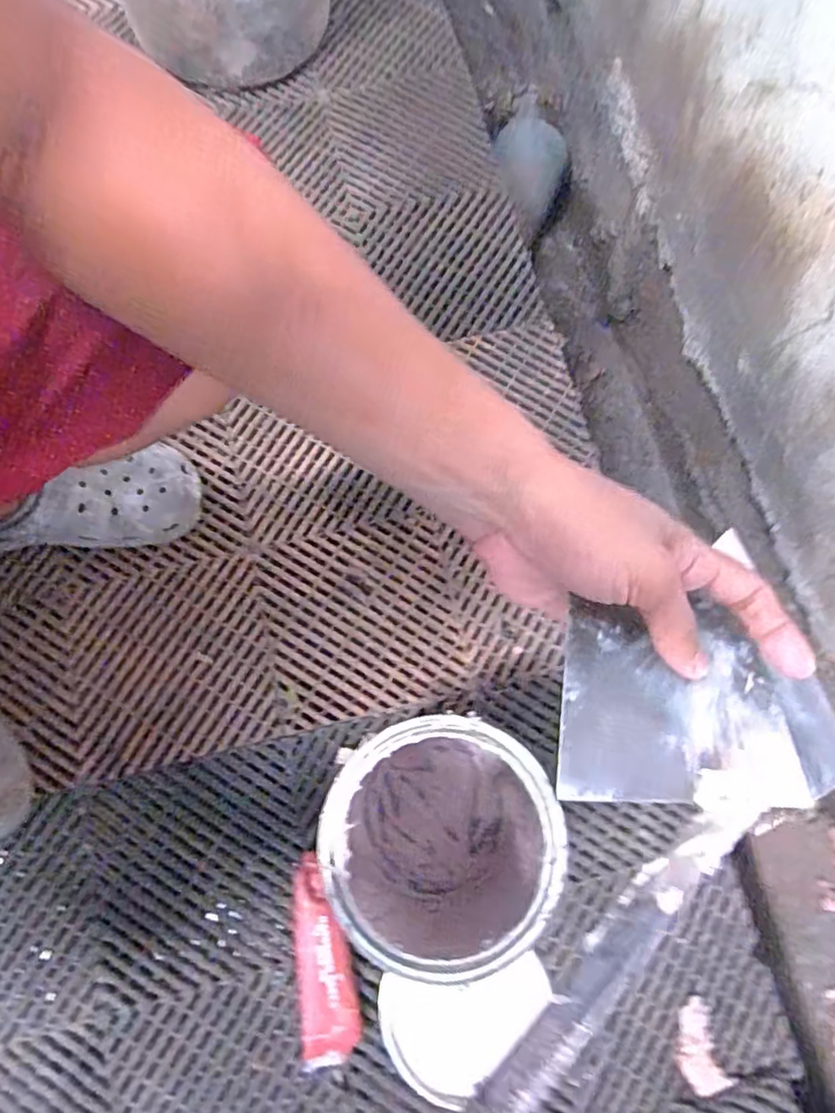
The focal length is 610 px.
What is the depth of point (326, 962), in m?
0.54
